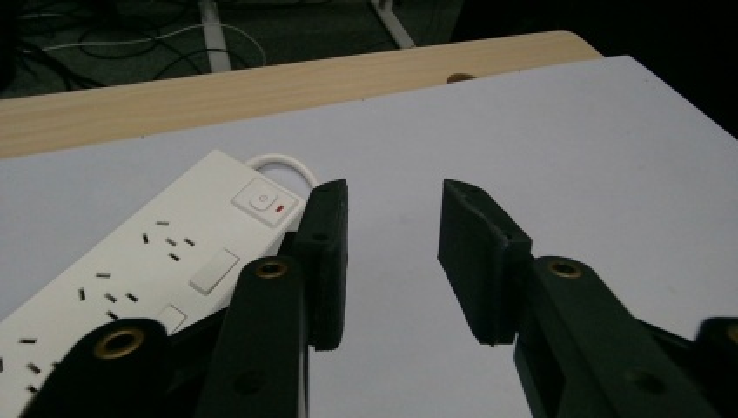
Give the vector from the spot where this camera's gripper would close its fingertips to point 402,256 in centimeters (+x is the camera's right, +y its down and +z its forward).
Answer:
(1.5, 2.7, 16.5)

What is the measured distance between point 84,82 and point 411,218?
4.792 ft

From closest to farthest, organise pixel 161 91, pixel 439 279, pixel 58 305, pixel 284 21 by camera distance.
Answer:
pixel 58 305 < pixel 439 279 < pixel 161 91 < pixel 284 21

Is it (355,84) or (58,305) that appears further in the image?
(355,84)

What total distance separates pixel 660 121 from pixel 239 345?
527mm

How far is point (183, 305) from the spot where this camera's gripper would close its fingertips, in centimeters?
16.0

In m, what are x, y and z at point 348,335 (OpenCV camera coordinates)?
(-0.013, 0.080, 0.240)

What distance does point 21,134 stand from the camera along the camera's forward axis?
1.053 ft

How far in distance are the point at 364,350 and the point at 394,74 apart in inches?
12.84

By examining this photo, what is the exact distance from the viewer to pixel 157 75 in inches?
52.94

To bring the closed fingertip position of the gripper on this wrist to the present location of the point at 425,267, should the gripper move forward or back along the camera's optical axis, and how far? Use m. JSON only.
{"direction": "forward", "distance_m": 0.162}

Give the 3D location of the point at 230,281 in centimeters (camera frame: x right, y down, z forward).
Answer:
(-8.3, 4.3, 22.7)

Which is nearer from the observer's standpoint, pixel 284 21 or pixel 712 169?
pixel 712 169

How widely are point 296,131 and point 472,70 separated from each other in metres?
0.257

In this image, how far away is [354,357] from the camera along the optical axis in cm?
23.2

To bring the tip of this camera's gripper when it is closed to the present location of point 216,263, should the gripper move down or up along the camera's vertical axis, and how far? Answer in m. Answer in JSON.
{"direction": "down", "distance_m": 0.026}

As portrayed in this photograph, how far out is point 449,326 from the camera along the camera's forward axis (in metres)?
0.252

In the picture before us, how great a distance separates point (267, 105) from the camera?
38.4 centimetres

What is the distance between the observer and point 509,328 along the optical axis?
84 millimetres

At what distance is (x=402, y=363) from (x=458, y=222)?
0.163m

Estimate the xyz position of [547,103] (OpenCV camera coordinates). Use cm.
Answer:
(19.6, -11.7, 41.5)

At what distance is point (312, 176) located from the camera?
0.304 meters

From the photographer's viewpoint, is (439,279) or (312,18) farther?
(312,18)

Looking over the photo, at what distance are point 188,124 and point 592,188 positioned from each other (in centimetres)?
38.2

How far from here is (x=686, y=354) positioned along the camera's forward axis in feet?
0.217

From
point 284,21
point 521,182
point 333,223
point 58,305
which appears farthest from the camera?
point 284,21

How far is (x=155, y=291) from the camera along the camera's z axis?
0.712 ft
